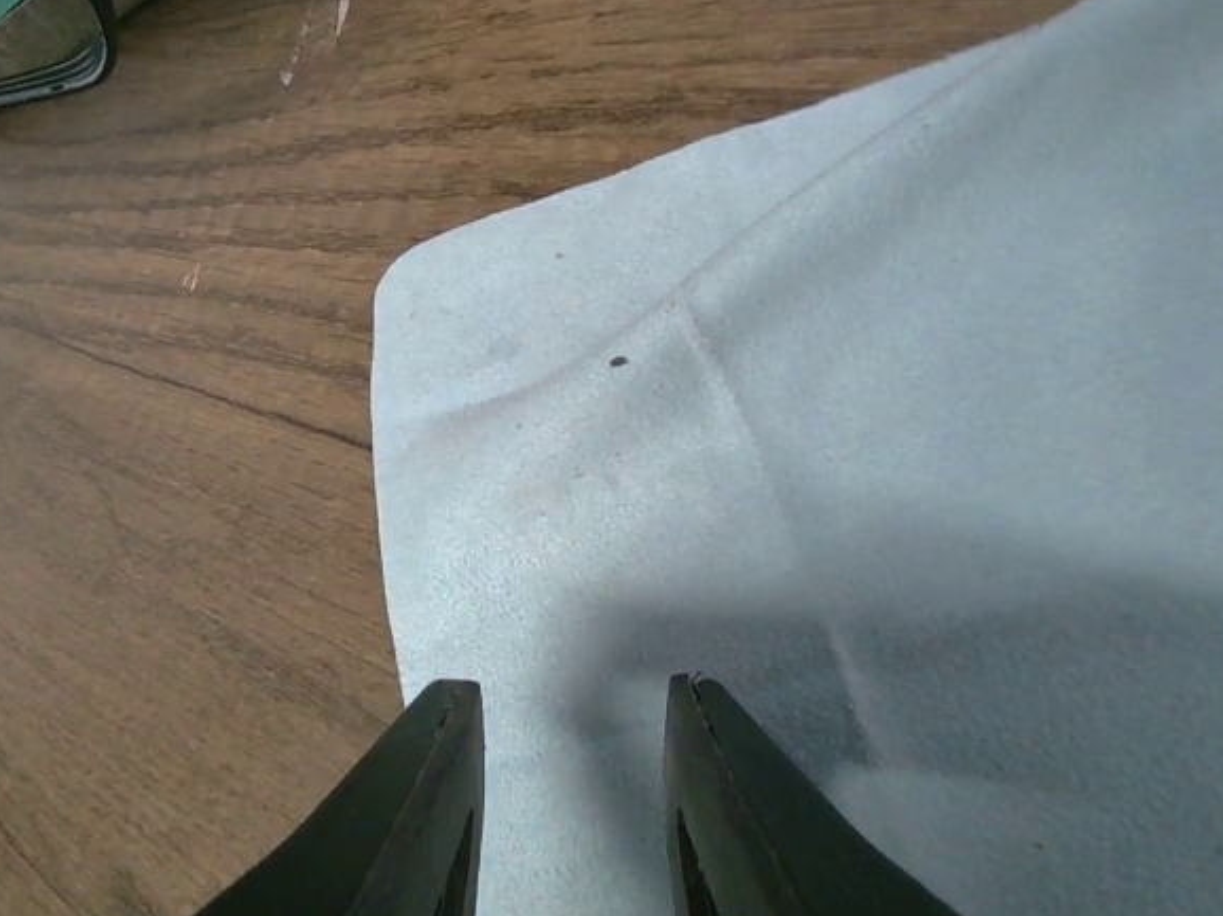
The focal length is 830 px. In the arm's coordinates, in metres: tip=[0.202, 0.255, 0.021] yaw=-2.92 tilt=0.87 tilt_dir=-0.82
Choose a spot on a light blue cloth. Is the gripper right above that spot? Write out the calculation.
Light blue cloth: at (883, 411)
Spot straight below the gripper: (622, 724)
Offset right in the picture ≈ 0.036 m
Offset up in the picture ≈ 0.035 m
Picture right, in the arm's axes = (cos(yaw), sin(yaw)) = (cos(-2.92), sin(-2.92)) = (-0.976, -0.220)
Picture up, in the arm's axes = (-sin(yaw), cos(yaw)) = (0.220, -0.976)
Move = offset right × picture right + offset up × picture up = 0.036 × (-0.976, -0.220) + 0.035 × (0.220, -0.976) = (-0.027, -0.042) m
New position = tip + move = (0.202, 0.255) + (-0.027, -0.042) = (0.175, 0.213) m
Distance to move = √((-0.027)² + (-0.042)²) = 0.050 m
Lined up (within 0.02 m)? 0.050 ≥ 0.02, so no
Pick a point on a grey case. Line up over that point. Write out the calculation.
Grey case: at (5, 20)
Spot straight below the gripper: (622, 724)
Offset right in the picture ≈ -0.154 m
Offset up in the picture ≈ 0.161 m
Picture right, in the arm's axes = (cos(yaw), sin(yaw)) = (cos(-2.92), sin(-2.92)) = (-0.976, -0.220)
Picture up, in the arm's axes = (-sin(yaw), cos(yaw)) = (0.220, -0.976)
Move = offset right × picture right + offset up × picture up = -0.154 × (-0.976, -0.220) + 0.161 × (0.220, -0.976) = (0.186, -0.123) m
New position = tip + move = (0.202, 0.255) + (0.186, -0.123) = (0.388, 0.132) m
Distance to move = √(0.186² + (-0.123)²) = 0.223 m
Lined up before moving (within 0.02 m)? 0.223 ≥ 0.02, so no
